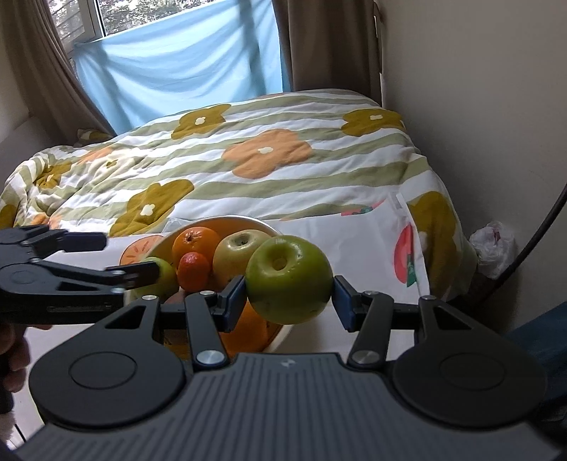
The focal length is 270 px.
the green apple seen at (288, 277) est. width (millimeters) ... 43
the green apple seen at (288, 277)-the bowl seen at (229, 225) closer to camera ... green apple
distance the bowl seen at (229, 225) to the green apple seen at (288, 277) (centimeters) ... 21.2
